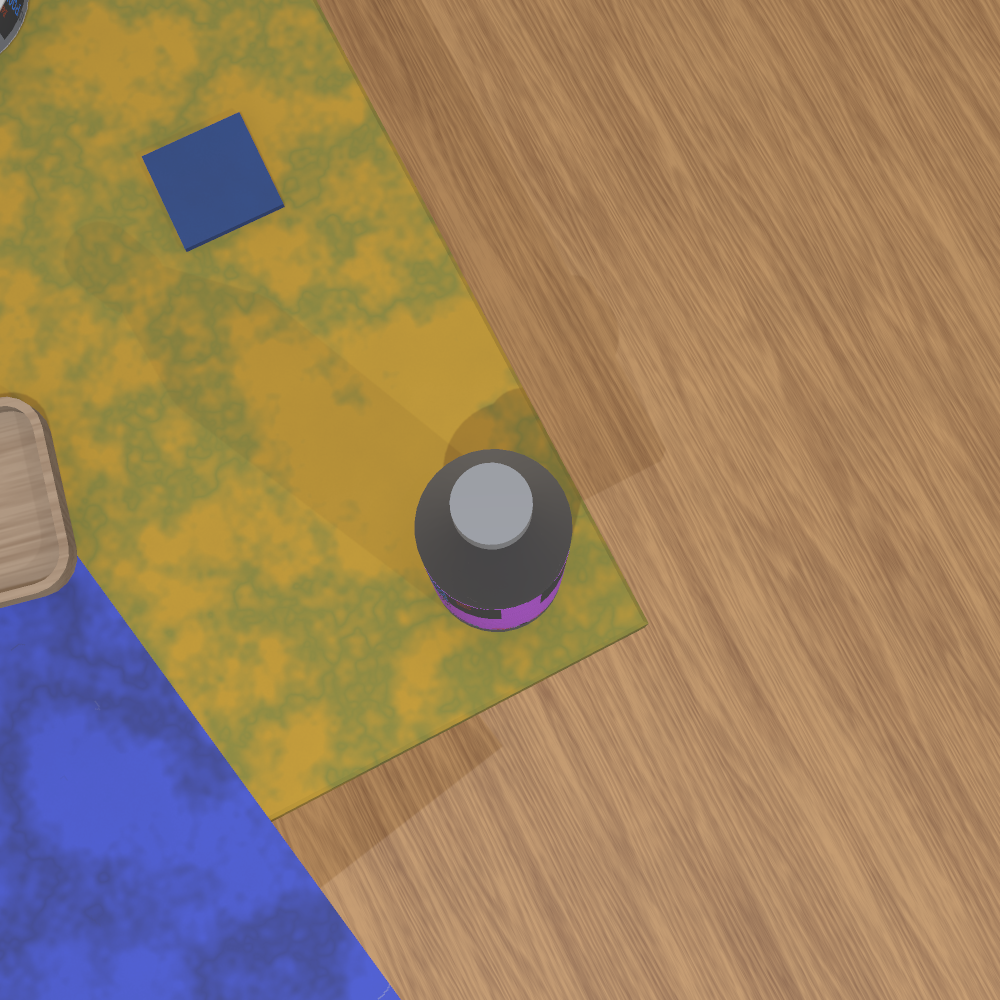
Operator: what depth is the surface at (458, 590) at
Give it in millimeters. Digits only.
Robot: 621
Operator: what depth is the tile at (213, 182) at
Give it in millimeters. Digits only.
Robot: 786
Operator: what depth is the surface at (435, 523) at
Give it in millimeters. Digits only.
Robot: 610
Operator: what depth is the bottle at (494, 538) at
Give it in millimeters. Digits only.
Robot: 570
